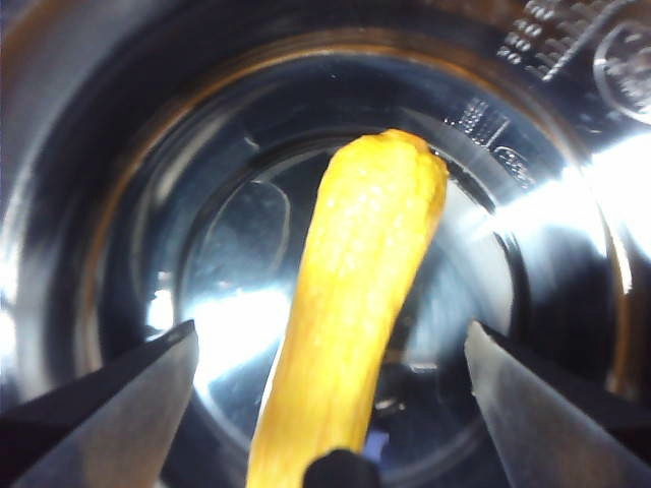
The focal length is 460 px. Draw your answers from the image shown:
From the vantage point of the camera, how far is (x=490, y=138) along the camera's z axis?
0.17 metres

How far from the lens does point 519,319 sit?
182mm

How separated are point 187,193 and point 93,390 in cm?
10.4

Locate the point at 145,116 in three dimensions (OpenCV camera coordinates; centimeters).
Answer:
(-6.1, -4.1, 15.0)

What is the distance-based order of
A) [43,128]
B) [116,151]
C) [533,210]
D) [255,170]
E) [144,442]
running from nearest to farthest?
1. [144,442]
2. [43,128]
3. [116,151]
4. [533,210]
5. [255,170]

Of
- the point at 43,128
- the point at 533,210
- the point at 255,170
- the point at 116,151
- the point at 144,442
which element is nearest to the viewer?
the point at 144,442

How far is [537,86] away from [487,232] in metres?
0.06

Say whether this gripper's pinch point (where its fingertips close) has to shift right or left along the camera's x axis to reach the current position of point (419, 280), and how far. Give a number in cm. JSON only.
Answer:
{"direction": "right", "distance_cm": 3.6}

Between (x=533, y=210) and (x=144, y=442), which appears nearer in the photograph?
(x=144, y=442)

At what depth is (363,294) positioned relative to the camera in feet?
0.41

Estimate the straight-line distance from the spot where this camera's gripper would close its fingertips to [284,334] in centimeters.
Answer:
1.5

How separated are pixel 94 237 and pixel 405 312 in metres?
0.12

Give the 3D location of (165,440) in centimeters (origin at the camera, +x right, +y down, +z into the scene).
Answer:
(-4.0, 4.7, 10.9)

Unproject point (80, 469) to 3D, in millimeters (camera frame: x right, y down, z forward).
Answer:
(-43, 39, 78)

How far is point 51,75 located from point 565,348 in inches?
7.07

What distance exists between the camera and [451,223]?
0.19m

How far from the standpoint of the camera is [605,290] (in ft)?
0.49

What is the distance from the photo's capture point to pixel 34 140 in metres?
0.12

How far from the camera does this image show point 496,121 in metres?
0.16

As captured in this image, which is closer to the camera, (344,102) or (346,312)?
(346,312)

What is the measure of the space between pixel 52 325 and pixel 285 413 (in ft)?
0.27

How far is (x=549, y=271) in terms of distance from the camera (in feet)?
0.56

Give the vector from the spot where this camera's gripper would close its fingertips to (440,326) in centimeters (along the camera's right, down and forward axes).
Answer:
(4.4, 0.9, 5.4)

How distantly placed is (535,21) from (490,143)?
53mm

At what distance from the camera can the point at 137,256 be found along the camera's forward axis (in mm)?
172

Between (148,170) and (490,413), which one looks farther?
(148,170)

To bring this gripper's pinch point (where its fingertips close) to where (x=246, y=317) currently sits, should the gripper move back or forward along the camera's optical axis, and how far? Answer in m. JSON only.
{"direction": "forward", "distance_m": 0.058}
